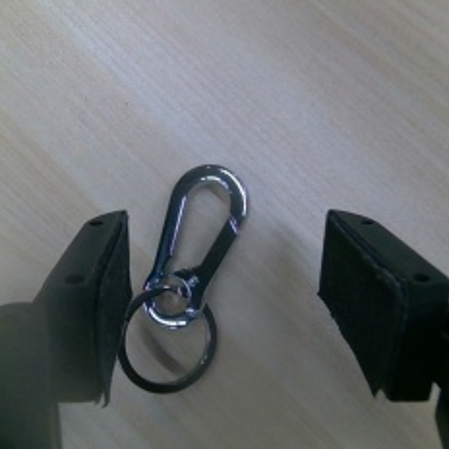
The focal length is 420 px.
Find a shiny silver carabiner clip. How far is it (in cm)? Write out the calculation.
Location: (184, 281)
Edge pixels: (155, 320), (225, 169)
Apparent size = sqrt((225 - 155)**2 + (320 - 169)**2) = 166 px
Actual size ~ 5.0 cm
Depth = focal length * actual size / apparent size = 420 * 5.0 / 166 = 12.7 cm
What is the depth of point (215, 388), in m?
0.127
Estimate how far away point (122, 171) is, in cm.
13.1
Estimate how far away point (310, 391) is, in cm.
12.6
